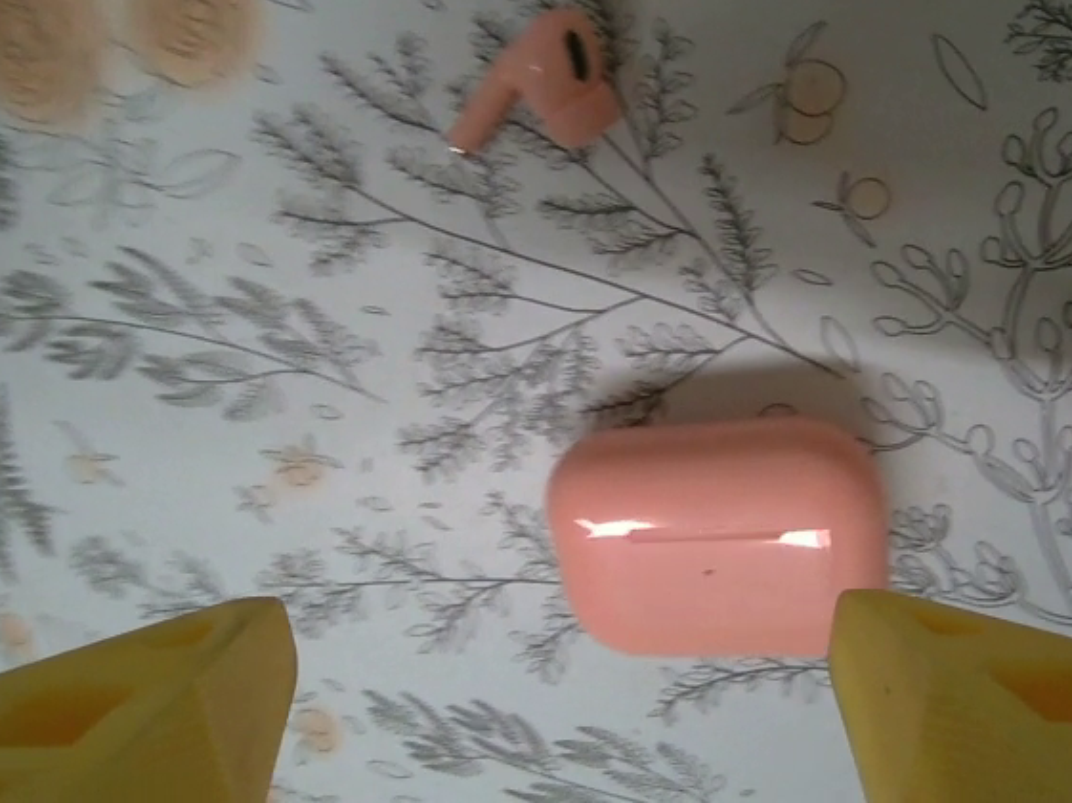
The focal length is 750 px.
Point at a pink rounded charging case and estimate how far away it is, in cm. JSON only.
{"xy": [711, 540], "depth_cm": 12.7}
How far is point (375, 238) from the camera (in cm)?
15.0
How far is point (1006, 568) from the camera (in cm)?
13.6
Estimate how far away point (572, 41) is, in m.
0.119
